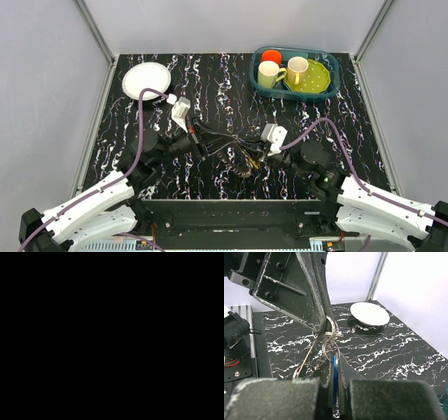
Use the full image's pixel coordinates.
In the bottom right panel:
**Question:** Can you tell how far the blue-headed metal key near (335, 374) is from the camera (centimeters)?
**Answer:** 10.1

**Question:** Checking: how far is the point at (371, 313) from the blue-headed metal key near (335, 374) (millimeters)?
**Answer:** 698

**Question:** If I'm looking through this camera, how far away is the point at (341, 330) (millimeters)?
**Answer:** 630

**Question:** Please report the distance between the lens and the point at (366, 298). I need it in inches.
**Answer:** 37.7

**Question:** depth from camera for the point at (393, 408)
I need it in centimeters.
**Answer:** 3.0

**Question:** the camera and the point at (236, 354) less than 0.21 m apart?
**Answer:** No

